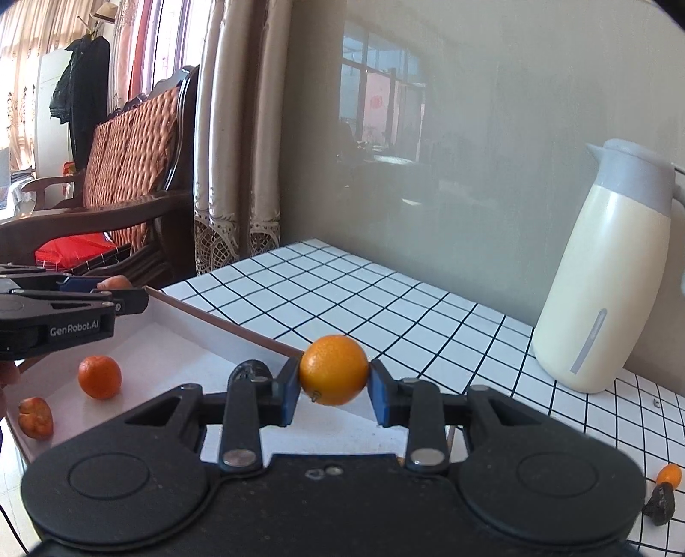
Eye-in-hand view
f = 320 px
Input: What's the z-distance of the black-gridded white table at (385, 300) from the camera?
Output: around 16.9 inches
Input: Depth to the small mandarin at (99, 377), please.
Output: around 8.2 inches
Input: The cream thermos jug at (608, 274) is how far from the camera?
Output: around 8.9 inches
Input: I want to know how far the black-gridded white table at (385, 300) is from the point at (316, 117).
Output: around 15.1 inches
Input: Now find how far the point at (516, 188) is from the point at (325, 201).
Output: around 14.0 inches
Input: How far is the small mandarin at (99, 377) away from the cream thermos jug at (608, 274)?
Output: around 18.6 inches
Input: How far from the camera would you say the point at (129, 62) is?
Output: around 45.6 inches
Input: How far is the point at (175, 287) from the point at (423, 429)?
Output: around 16.5 inches
